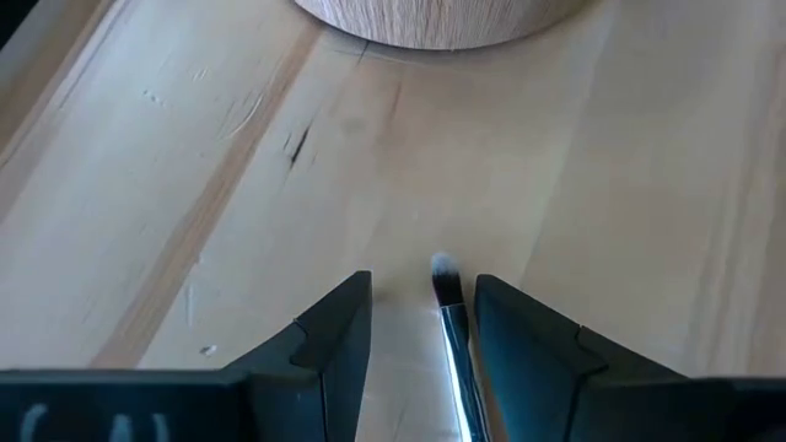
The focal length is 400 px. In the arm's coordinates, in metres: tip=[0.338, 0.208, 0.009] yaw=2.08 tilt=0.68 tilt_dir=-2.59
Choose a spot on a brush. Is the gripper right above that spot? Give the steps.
Brush: pixel (451, 322)
Going straight down, the gripper lands at: (432, 295)
Offset right in the picture ≈ 0.005 m
Offset up in the picture ≈ -0.007 m
Picture right, in the arm's axes = (cos(yaw), sin(yaw)) = (cos(2.08), sin(2.08)) = (-0.487, 0.873)
Picture up, in the arm's axes = (-sin(yaw), cos(yaw)) = (-0.873, -0.487)
Move = offset right × picture right + offset up × picture up = 0.005 × (-0.487, 0.873) + (-0.007) × (-0.873, -0.487) = (0.004, 0.008) m
Target = tip + move = (0.338, 0.208) + (0.004, 0.008) = (0.342, 0.216) m
Length of the move = √(0.004² + 0.008²) = 0.009 m
Lined up (within 0.02 m)? 0.009 < 0.02, so yes
